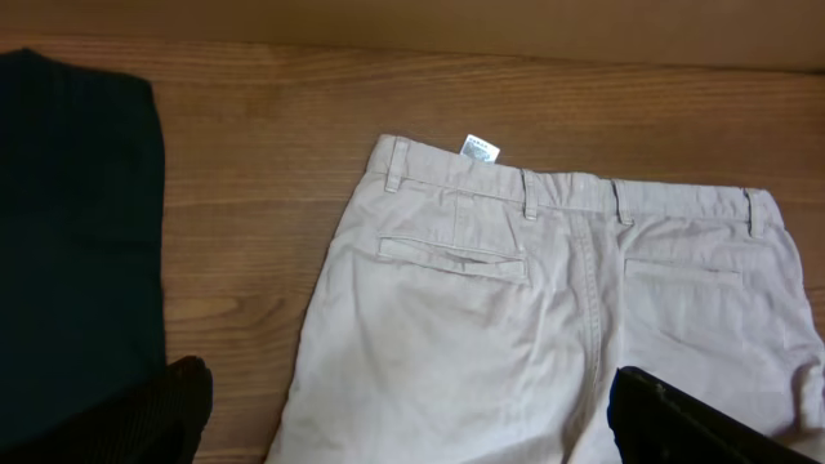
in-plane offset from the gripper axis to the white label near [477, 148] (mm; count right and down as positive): (+65, +40)
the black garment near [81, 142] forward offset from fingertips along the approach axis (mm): 289
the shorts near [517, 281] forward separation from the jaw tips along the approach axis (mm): 277
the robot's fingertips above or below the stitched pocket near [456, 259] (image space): below
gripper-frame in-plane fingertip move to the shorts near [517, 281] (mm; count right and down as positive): (+101, +151)
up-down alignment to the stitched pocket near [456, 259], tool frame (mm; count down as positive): +130
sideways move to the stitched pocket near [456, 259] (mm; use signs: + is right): +41
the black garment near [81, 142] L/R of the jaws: left
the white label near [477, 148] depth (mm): 433
